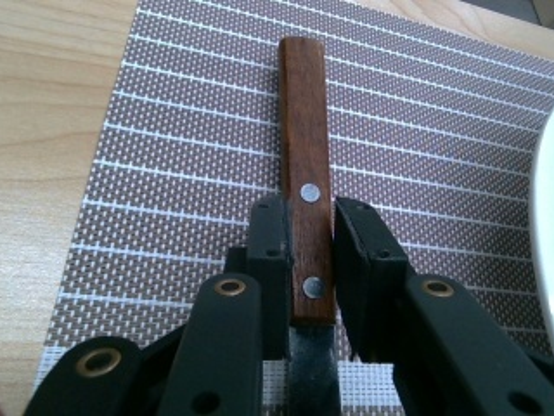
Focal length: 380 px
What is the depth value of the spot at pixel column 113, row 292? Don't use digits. Four inches.
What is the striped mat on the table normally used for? It protects the table under plates and cutlery during a meal.
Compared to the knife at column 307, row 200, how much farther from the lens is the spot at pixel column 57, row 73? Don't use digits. One inch.
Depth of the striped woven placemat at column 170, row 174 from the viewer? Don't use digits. Five inches.
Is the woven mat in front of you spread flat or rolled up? Spread flat
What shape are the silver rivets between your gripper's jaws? Round
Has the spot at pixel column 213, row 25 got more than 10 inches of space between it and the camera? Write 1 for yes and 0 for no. 0
